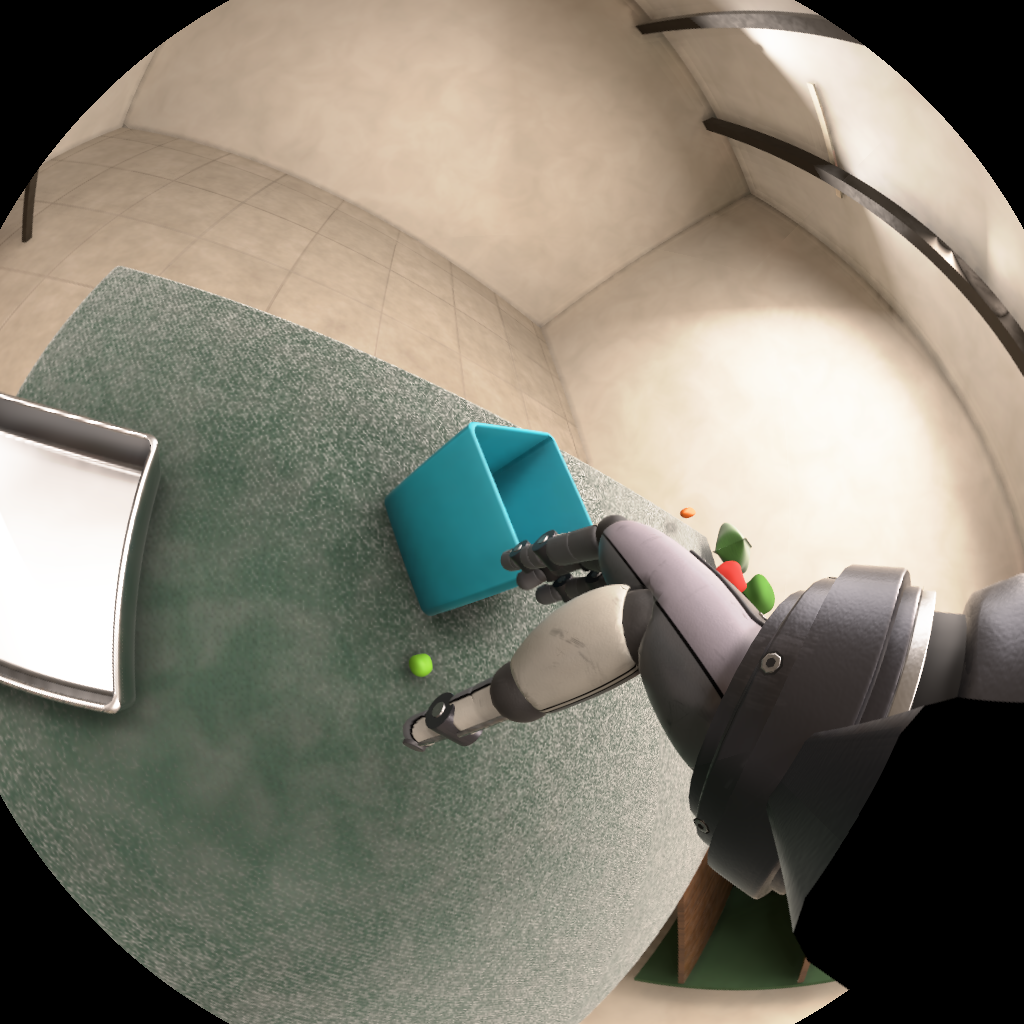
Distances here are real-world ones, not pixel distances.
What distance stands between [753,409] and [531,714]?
8.760ft

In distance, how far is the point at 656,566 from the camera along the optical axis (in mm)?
81

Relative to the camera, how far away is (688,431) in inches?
92.15

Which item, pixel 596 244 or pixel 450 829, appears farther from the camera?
pixel 596 244

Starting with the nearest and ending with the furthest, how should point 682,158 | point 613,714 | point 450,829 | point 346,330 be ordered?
point 450,829, point 613,714, point 346,330, point 682,158

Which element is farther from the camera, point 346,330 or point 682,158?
point 682,158

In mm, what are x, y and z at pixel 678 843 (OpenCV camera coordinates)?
(359, 715, 457)

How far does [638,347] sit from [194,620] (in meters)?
3.289

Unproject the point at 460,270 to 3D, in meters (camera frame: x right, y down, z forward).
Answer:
(-0.493, -2.311, 2.804)

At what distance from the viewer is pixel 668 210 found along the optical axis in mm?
2316

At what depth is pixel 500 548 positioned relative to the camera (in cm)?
25.4

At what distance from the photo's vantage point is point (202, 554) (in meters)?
0.190

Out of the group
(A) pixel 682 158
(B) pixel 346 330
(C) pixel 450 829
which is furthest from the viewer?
(A) pixel 682 158

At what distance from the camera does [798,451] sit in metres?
1.746

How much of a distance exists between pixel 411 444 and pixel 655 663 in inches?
15.25

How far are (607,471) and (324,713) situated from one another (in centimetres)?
276.7

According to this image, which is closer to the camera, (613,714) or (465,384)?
(613,714)

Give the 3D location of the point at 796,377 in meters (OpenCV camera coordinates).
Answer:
(1.991, -0.941, 1.776)

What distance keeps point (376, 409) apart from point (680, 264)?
3575 mm

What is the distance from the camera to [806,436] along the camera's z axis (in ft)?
5.615

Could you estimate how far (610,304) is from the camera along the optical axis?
9.980 feet

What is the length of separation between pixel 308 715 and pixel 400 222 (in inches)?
136.43

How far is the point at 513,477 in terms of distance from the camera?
0.394m
